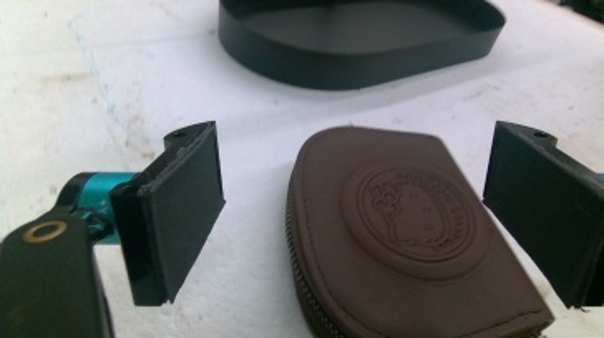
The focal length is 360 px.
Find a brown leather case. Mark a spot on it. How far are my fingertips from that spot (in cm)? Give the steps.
Where the fingertips would meet: pixel (352, 163), depth: about 11.4 cm
Brown leather case: pixel (409, 270), depth: about 12.6 cm
Forward = object depth - fingertip depth = 12.6 - 11.4 = 1.2 cm
Right of the fingertips: about 2.1 cm
Down from the fingertips: about 3.9 cm
Straight-line distance = sqrt(forward^2 + right^2 + down^2) = sqrt(1.2^2 + 2.1^2 + 3.9^2) = 4.6 cm
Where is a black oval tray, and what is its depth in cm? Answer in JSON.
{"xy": [326, 28], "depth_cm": 33.0}
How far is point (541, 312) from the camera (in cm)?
12.3
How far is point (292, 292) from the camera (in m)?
0.143
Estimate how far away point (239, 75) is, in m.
0.251
